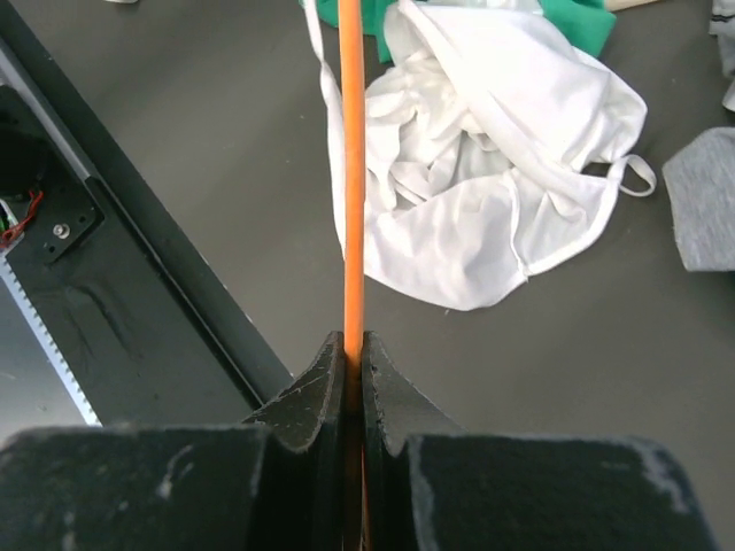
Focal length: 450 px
What's the depth of the spot at column 626, row 86 in this frame, in meters? Return JSON.
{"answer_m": 0.293}
Could you figure out which of the spot at column 712, row 366 and the spot at column 262, row 340 is farther away? Return JSON.
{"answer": "spot at column 262, row 340"}
What's the camera-distance offset of the spot at column 264, row 162 beyond the spot at column 683, row 289, in meters? Return JSON.
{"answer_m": 0.086}
The spot at column 660, row 67 and the spot at column 258, row 107: which is further from the camera? Return JSON.
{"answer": "spot at column 258, row 107"}
Distance between the spot at column 262, row 340 and the spot at column 660, row 67 please
Report lengths in meters. Return JSON.
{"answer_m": 0.361}
Checking: how far is the spot at column 258, row 107 from the spot at column 712, row 366, in meters? Return JSON.
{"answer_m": 0.392}
